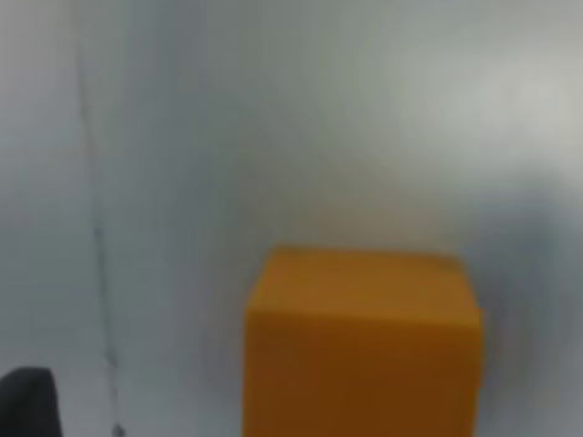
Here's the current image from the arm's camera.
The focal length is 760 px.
Q1. Checking: how far is the orange block at (360, 371) from my camera right now?
A1. Somewhere near 12.9cm.

Q2. Checking: how far is the surface at (474, 398) from my camera right now?
A2. Somewhere near 10.6cm.

Q3. Checking: how far is the surface at (430, 237) from my camera right now?
A3. Somewhere near 16.0cm.

Q4. Checking: how far is the surface at (502, 301) from my camera right now?
A4. Somewhere near 16.3cm.

